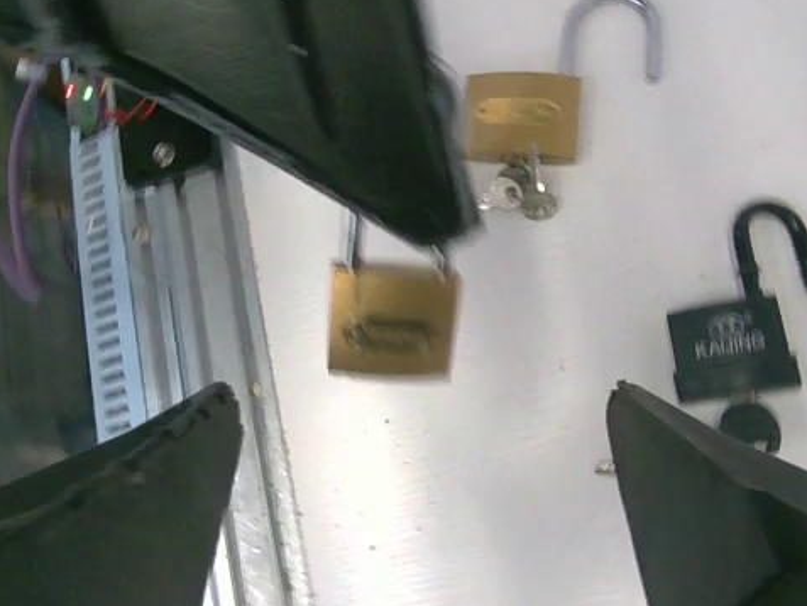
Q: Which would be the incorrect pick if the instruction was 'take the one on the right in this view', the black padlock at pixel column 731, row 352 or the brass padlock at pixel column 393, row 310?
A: the brass padlock
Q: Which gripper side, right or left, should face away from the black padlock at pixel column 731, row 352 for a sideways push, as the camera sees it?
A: left
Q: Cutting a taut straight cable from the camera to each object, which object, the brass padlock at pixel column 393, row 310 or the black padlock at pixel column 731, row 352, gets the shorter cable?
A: the brass padlock
